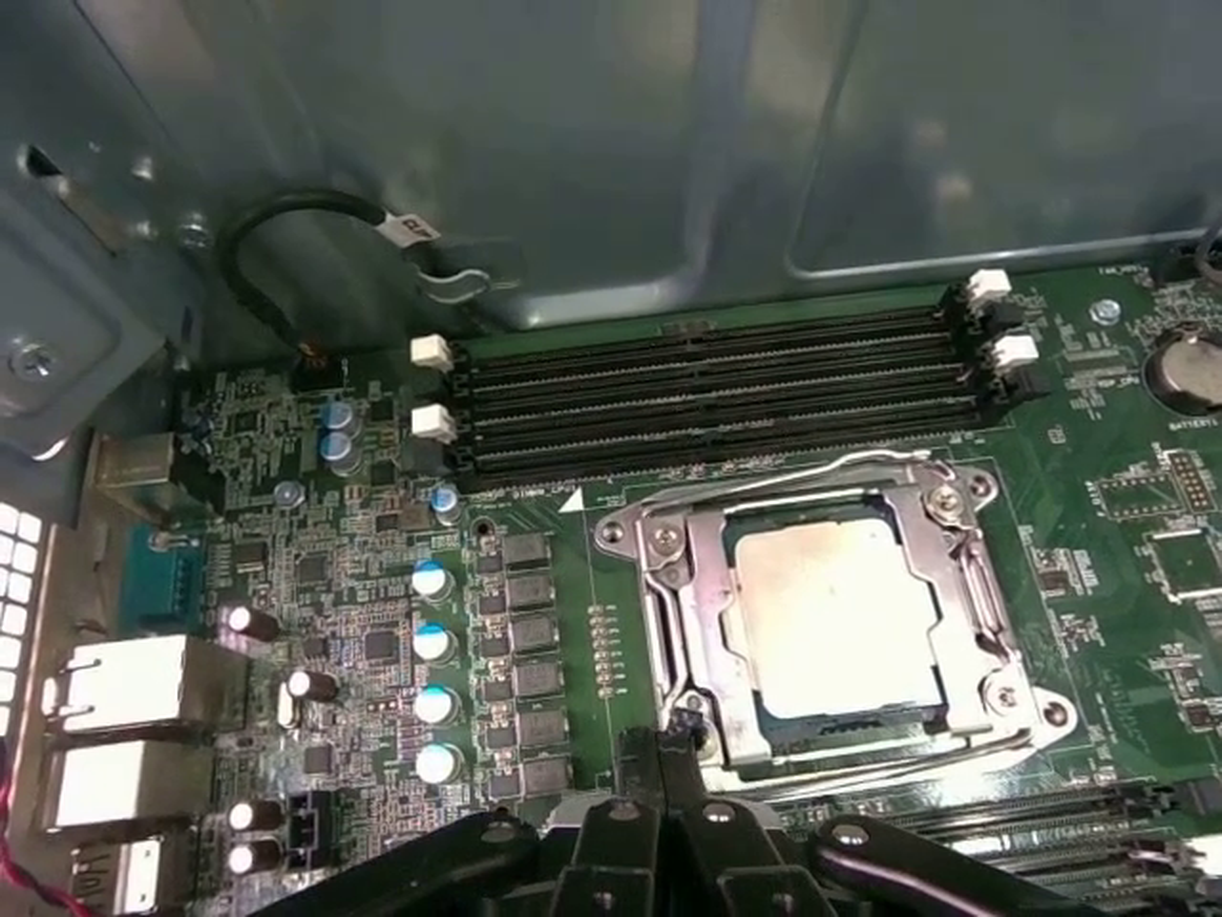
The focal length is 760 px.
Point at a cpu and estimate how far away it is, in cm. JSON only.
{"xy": [839, 608], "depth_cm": 17.5}
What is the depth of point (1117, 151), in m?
0.180
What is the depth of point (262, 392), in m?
0.210
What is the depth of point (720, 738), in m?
0.168
